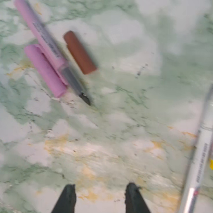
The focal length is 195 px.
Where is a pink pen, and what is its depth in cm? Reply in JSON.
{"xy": [42, 39], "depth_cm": 18.7}
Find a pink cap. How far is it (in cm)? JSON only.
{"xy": [45, 70], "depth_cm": 18.7}
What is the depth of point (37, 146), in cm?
21.0
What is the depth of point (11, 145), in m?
0.221
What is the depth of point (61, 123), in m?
0.199
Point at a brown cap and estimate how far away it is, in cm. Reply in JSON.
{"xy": [79, 52], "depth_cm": 17.6}
